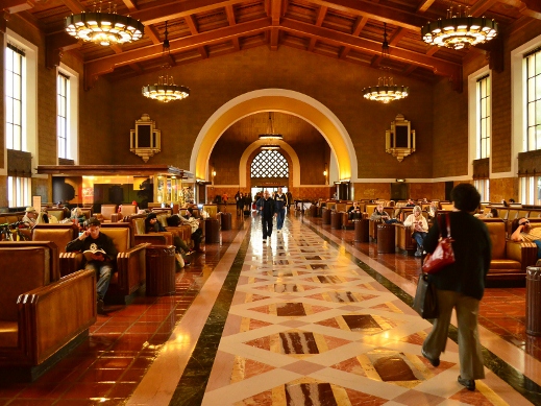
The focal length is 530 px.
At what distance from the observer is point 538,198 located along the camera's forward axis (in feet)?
51.3

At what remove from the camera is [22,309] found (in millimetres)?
3610

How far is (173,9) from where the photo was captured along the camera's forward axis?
16.7m

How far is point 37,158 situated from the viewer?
53.5 ft

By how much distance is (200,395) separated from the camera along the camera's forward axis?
3.43m

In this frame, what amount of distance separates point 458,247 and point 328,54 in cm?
2191

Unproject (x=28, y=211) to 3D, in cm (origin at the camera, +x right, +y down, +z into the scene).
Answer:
(-443, 15, 994)

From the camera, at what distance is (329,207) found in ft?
73.5

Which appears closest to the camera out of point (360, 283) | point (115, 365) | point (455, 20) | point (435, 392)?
point (435, 392)

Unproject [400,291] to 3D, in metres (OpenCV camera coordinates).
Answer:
(1.68, 1.14, 6.83)

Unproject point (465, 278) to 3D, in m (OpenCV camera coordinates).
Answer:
(1.25, 0.48, 3.39)

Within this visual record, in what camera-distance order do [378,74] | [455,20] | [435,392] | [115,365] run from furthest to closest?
1. [378,74]
2. [455,20]
3. [115,365]
4. [435,392]

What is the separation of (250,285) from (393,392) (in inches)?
165

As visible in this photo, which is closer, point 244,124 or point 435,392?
point 435,392

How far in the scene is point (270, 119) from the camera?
35299 millimetres

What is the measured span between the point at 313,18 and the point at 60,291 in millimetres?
18257

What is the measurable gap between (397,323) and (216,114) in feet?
65.5

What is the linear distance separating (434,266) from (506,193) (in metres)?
15.6

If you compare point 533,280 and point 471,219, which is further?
point 533,280

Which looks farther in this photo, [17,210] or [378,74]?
[378,74]

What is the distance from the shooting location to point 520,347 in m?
4.40

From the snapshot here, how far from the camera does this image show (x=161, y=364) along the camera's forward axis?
4.04 metres

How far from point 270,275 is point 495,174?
41.5 feet
